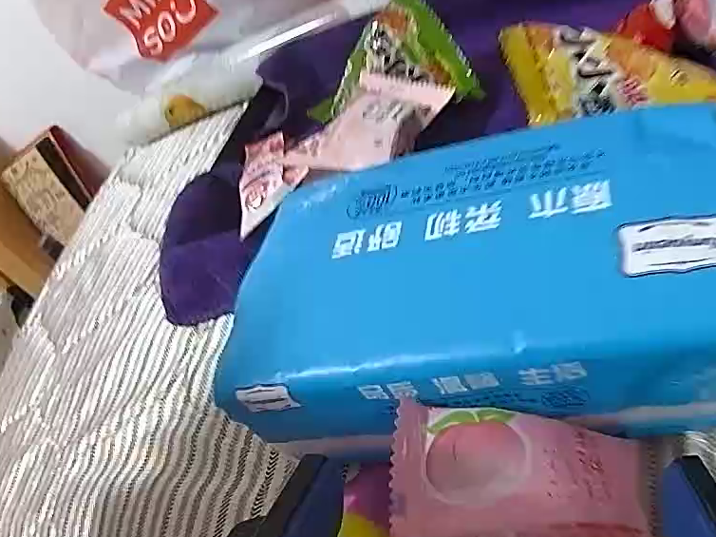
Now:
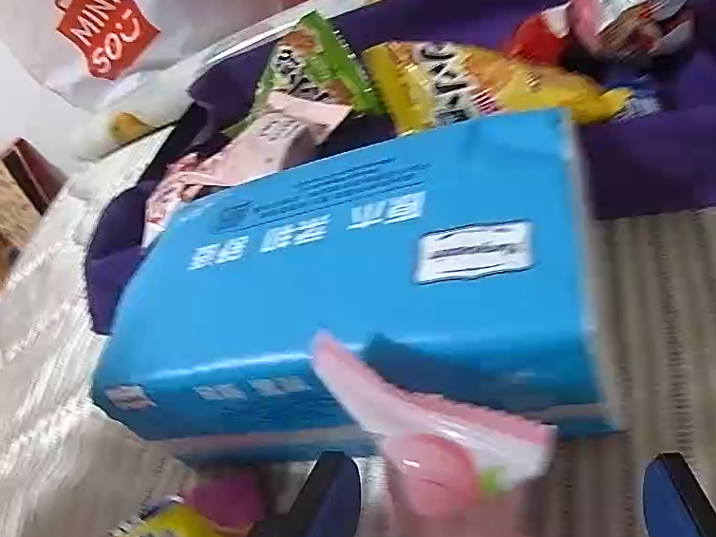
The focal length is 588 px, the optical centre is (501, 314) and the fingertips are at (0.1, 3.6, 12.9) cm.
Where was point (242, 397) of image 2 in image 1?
[413, 395]
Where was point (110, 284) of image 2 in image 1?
[196, 273]
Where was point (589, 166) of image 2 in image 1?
out of view
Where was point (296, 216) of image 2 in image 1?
[459, 202]
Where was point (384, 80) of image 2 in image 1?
[518, 64]
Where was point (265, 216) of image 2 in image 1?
[418, 201]
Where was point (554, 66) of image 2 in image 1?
[668, 55]
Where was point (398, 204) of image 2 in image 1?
[582, 193]
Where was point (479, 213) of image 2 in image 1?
[673, 205]
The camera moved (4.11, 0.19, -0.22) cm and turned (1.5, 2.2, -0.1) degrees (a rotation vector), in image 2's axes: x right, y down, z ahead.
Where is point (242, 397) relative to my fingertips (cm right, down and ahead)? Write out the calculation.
Match in image 1: (413, 395)
Lens distortion: too large to triangulate
Estimated depth ~ 14.2 cm
Right of the camera ~ -6.8 cm
Down from the camera ~ 2.2 cm
Offset = (right, down, depth) - fingertips = (-6.8, 2.2, 14.2) - (0.1, 3.6, 12.9) = (-6.9, -1.4, 1.3) cm
Is that point where the fingertips would close? no
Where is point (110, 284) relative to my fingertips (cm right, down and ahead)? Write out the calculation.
Match in image 1: (196, 273)
Lens distortion: too large to triangulate
Estimated depth ~ 23.9 cm
Right of the camera ~ -19.0 cm
Down from the camera ~ -1.5 cm
Offset = (right, down, depth) - fingertips = (-19.0, -1.5, 23.9) - (0.1, 3.6, 12.9) = (-19.1, -5.1, 11.0) cm
Is that point where the fingertips would close? no
